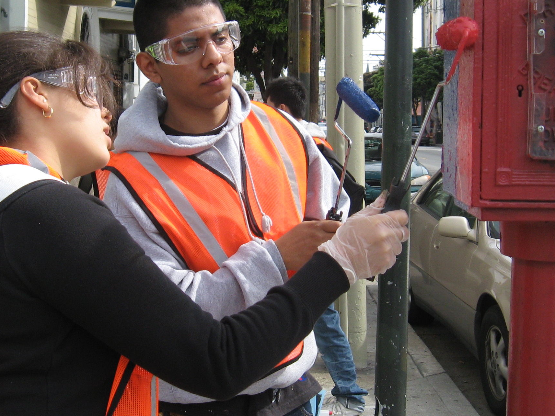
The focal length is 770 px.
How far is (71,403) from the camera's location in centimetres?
122

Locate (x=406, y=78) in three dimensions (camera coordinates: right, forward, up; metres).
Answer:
(0.58, 3.46, 0.58)

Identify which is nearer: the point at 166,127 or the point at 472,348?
the point at 166,127

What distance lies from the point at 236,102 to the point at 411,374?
3.75 meters

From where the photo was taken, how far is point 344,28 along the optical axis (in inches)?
194

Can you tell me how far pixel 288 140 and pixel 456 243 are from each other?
3681 millimetres

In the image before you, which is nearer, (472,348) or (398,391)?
(398,391)

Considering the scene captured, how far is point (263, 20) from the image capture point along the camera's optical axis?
17.3 metres

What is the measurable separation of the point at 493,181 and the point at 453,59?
0.27 meters

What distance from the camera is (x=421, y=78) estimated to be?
155 ft

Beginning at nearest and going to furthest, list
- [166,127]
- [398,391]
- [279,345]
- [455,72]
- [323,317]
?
[279,345] < [455,72] < [166,127] < [398,391] < [323,317]

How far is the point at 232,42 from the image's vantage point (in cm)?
207

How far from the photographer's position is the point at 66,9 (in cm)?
1217

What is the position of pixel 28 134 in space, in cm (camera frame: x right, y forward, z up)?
(-47, 142, 14)

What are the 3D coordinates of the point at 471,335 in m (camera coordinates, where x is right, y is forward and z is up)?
(1.26, 5.09, -0.83)

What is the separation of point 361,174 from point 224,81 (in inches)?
126

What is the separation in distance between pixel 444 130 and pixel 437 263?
411 cm

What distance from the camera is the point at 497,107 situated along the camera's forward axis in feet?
4.85

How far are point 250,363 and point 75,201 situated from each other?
1.30 feet

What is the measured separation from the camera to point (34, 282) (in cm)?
116

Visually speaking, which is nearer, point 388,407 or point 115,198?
point 115,198

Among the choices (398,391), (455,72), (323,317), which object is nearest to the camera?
(455,72)

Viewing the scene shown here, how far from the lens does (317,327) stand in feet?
14.3
